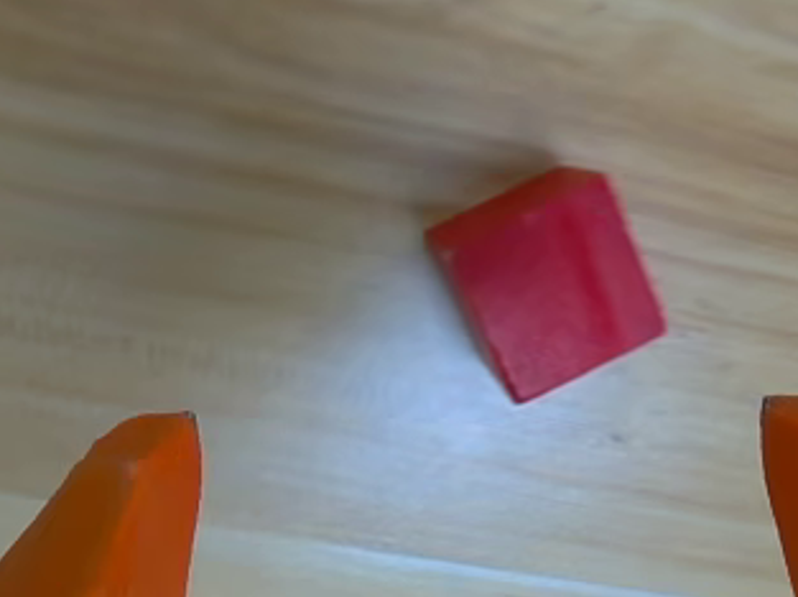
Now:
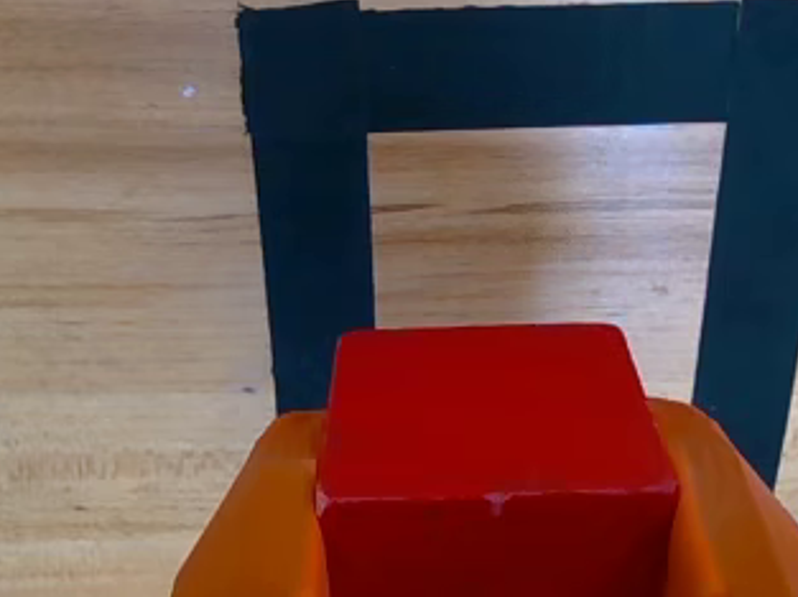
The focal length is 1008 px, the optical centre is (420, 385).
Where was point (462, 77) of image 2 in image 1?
out of view
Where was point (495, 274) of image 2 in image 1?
out of view
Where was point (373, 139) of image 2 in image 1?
out of view
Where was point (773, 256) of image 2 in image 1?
out of view
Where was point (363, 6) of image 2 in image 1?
out of view
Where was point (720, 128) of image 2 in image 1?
out of view
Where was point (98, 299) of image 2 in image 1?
out of view
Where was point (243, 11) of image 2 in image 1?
out of view
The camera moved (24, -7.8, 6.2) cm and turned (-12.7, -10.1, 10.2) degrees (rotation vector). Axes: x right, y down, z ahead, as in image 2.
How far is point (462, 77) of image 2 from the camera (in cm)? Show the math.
Match in image 1: out of view, so can't triangulate
Depth by eye ≈ 16.9 cm
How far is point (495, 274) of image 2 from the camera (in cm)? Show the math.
Match in image 1: out of view, so can't triangulate
Depth by eye ≈ 18.5 cm
